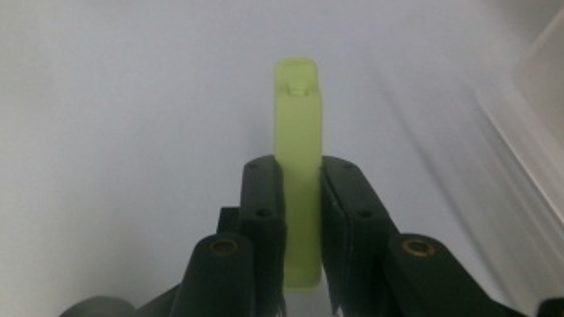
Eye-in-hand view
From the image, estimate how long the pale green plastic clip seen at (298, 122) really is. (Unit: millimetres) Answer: 55mm
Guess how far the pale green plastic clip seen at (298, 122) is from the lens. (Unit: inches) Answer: 3.4in
